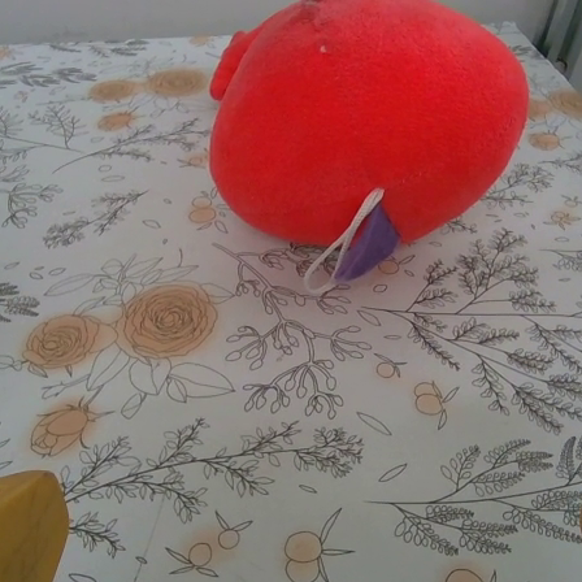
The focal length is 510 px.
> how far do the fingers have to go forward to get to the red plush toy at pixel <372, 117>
Estimated 10.7 cm.
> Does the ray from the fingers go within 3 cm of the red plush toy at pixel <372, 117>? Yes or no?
No.
